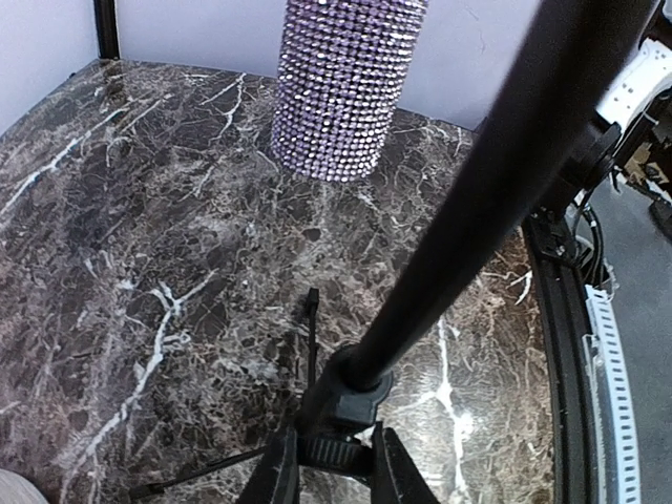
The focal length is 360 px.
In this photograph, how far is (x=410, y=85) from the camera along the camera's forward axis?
54.6cm

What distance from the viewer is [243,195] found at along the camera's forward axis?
0.340 metres

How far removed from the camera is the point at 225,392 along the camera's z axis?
0.748 feet

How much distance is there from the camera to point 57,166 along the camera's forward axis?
1.057ft

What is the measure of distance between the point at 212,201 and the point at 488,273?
0.280 m

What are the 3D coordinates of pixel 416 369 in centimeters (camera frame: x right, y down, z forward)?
(6.9, 8.9, 26.3)

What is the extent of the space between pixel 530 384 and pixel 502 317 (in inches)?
2.74

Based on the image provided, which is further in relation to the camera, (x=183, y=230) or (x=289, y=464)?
(x=183, y=230)

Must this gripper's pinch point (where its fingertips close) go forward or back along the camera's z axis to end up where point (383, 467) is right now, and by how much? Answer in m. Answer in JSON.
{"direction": "back", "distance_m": 0.023}

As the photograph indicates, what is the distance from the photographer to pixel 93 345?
224 mm

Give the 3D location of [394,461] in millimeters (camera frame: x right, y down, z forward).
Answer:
(15, 47, 71)

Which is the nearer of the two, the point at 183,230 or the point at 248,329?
the point at 248,329

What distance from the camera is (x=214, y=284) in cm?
27.8

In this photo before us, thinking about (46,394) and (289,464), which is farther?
(46,394)

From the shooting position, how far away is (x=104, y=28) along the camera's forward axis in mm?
490

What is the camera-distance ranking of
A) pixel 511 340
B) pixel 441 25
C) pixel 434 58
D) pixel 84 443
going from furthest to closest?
pixel 434 58
pixel 441 25
pixel 511 340
pixel 84 443

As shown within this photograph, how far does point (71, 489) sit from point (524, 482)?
32.8cm

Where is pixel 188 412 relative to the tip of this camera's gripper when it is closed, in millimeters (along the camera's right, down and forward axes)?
(-96, 52, 122)

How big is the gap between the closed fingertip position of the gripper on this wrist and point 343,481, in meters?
0.146

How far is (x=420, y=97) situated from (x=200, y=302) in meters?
0.494

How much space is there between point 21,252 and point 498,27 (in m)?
0.676

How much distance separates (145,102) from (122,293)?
0.298 m

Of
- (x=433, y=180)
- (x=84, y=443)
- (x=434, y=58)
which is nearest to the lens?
(x=84, y=443)

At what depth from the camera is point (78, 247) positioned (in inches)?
10.61

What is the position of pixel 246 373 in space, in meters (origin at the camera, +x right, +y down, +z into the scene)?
(-0.057, 0.084, 0.239)

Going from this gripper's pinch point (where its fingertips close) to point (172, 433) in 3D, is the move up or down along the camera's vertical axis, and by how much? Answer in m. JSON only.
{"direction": "down", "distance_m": 0.064}

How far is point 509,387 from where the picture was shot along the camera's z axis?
0.865 feet
